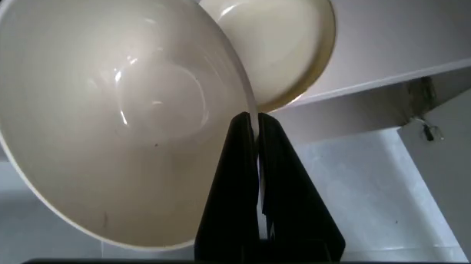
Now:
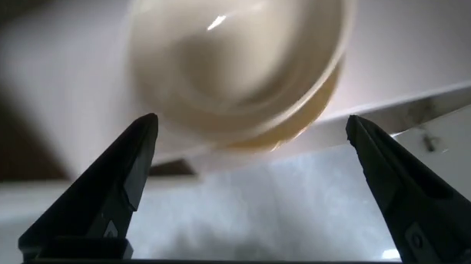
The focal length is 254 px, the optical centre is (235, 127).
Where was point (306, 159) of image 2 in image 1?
[316, 147]
